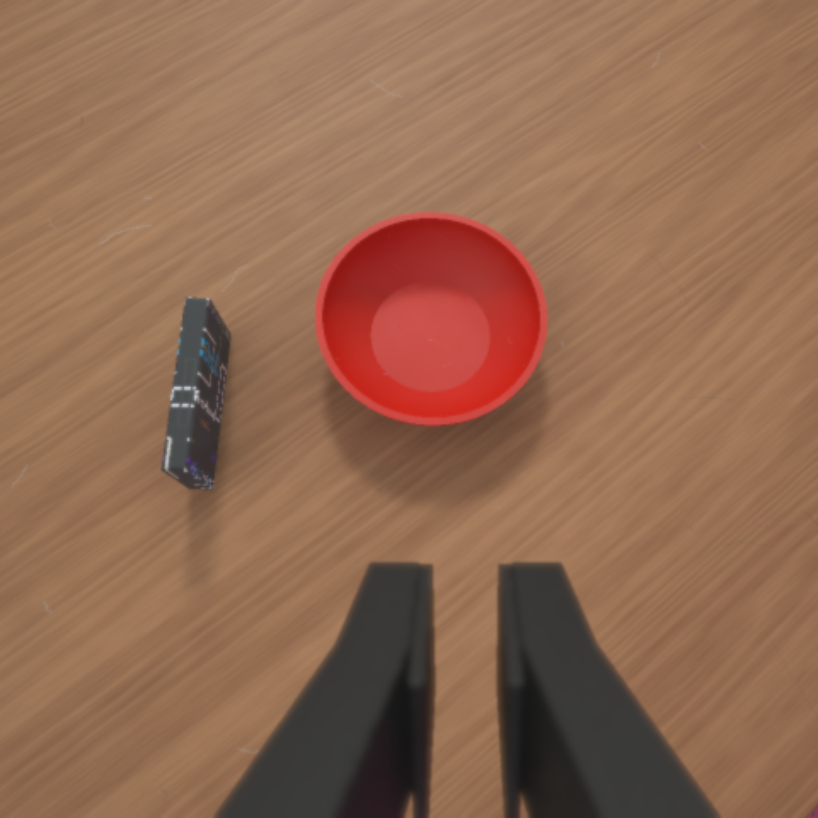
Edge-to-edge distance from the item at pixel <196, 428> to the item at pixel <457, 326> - 37 mm
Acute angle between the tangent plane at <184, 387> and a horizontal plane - 0°
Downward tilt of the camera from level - 73°
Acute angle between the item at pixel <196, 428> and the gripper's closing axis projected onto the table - 89°
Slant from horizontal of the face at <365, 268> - 50°
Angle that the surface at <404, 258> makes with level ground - 44°
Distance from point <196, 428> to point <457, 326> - 113 mm
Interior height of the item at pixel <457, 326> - 22 mm
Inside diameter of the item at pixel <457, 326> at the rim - 85 mm
